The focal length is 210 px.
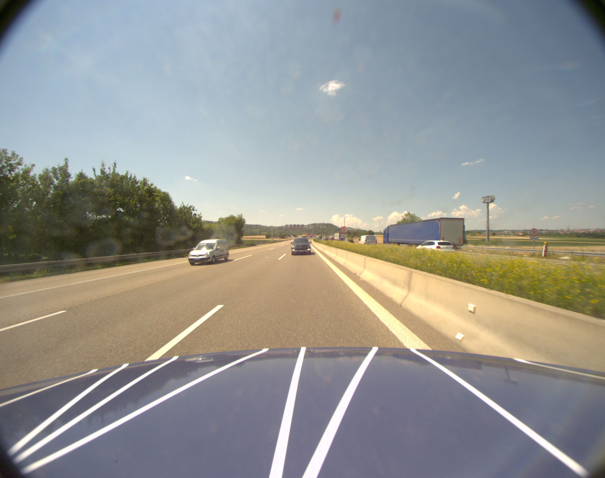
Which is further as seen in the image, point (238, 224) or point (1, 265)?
point (238, 224)

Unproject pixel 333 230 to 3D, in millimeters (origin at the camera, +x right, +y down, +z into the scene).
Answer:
(3149, -1143, 22203)

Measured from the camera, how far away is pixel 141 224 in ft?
76.7

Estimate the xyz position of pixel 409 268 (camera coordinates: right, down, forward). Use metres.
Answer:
(2.96, 0.75, 5.91)

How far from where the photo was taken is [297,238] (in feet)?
74.5

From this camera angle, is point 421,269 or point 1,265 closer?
point 1,265

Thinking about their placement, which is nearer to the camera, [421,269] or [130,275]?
[421,269]

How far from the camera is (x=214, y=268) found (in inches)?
513

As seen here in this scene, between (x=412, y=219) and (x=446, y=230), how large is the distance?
1205 inches

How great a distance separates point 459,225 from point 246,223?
155ft

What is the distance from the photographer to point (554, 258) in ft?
61.2

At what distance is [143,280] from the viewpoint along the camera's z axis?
9.69m

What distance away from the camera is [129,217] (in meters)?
20.7

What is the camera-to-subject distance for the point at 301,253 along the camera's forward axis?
20355 mm

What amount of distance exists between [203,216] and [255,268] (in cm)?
3046

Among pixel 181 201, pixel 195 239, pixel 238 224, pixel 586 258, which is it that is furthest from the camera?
pixel 238 224

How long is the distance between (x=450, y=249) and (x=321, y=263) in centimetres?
1053

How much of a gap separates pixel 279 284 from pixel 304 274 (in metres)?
2.21

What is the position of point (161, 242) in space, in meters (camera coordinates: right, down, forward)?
(-16.80, 0.16, 25.14)

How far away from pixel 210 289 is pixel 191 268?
289 inches

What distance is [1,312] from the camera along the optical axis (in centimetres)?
234

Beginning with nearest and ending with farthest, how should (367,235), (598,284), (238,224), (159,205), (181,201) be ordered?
(598,284) → (159,205) → (181,201) → (367,235) → (238,224)

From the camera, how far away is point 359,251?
35.5 ft
